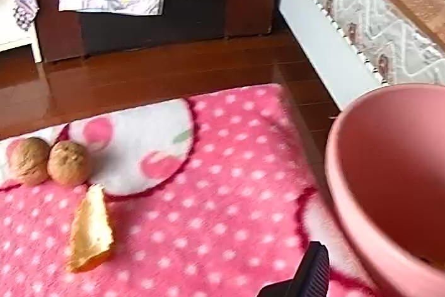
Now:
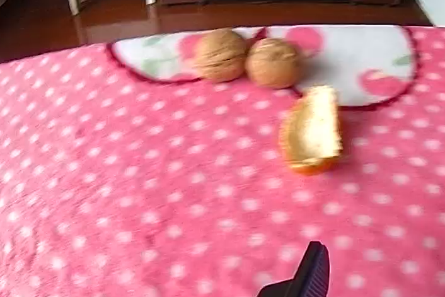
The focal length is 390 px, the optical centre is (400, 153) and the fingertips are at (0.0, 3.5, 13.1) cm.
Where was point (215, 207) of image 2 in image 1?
out of view
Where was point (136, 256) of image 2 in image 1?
out of view
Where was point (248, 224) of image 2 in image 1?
out of view
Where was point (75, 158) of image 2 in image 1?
out of view
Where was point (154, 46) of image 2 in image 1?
out of view
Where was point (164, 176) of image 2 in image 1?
[0, 278]
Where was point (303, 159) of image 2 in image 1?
[87, 254]
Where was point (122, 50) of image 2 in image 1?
out of view
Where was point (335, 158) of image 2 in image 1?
[109, 251]
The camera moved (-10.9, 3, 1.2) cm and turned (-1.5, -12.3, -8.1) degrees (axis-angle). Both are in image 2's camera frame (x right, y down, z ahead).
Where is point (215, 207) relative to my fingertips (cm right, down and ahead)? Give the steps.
Match in image 1: out of view, so can't triangulate
Depth by eye ≈ 18.1 cm
Right of the camera ≈ -9.4 cm
Down from the camera ≈ 2.7 cm
From the fingertips = (right, down, depth) - fingertips = (-9.4, 2.7, 18.1) - (0.0, 3.5, 13.1) = (-9.4, -0.8, 5.0) cm
If I closed now, would that point be between the fingertips? no
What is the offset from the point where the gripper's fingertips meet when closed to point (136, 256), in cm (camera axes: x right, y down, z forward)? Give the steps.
Match in image 1: out of view, so can't triangulate
Depth by eye ≈ 15.0 cm
Right of the camera ≈ -12.6 cm
Down from the camera ≈ 4.9 cm
From the fingertips = (right, down, depth) - fingertips = (-12.6, 4.9, 15.0) - (0.0, 3.5, 13.1) = (-12.6, 1.4, 1.9) cm
If I closed now, would that point be between the fingertips? no
